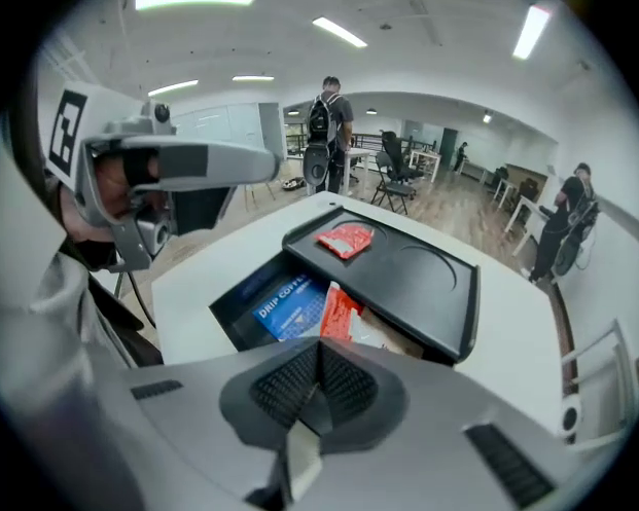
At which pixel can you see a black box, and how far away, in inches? column 225, row 299, 6.6 in
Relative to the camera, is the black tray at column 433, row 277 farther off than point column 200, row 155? yes
